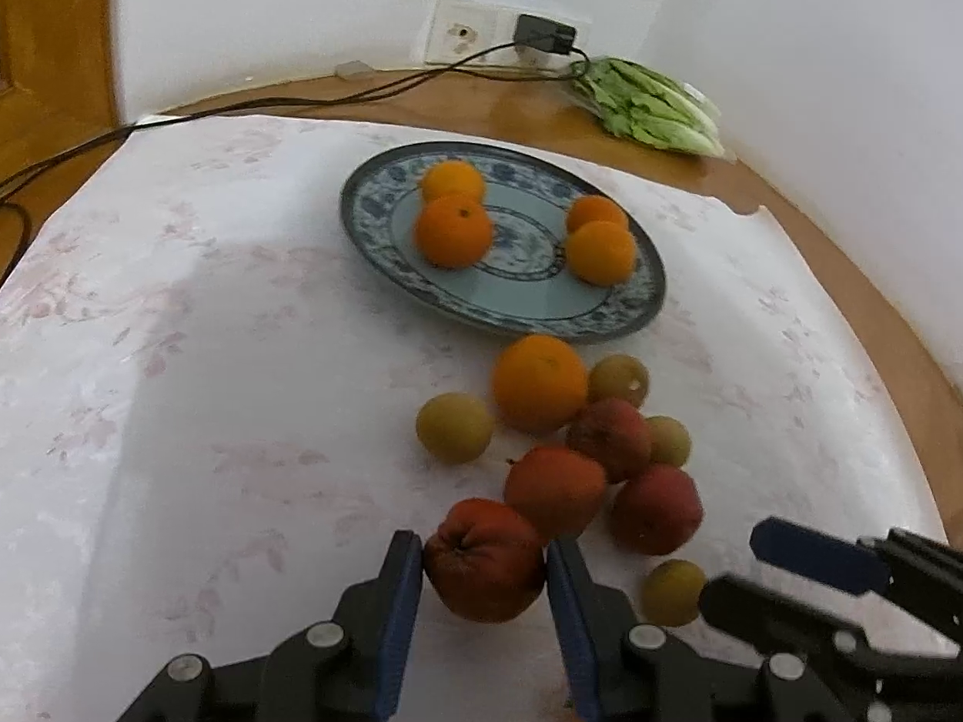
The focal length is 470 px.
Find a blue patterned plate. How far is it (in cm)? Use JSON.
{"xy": [377, 238], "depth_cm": 20.6}
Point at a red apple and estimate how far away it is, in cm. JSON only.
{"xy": [486, 562], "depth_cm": 10.9}
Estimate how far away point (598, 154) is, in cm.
37.8
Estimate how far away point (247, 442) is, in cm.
14.7
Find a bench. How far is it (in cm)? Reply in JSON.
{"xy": [154, 362], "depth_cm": 15.2}
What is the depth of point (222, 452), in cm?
14.3
